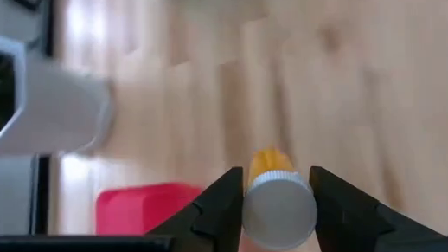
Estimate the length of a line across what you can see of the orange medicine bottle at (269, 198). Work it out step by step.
Actual span ≈ 2.3 cm
Edge pixels: (244, 196), (315, 203)
Span in pixels = √((315 - 244)² + (203 - 196)²) = 71 px
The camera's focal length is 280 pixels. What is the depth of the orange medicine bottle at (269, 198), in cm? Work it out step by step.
Depth = focal length · actual span / span in pixels = 280 · 2.3 / 71 = 9.1 cm
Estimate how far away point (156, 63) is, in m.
0.42
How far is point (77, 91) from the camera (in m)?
0.37
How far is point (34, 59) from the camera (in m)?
0.32
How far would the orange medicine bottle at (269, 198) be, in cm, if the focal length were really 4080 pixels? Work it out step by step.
Depth = focal length · actual span / span in pixels = 4080 · 2.3 / 71 = 132.2 cm
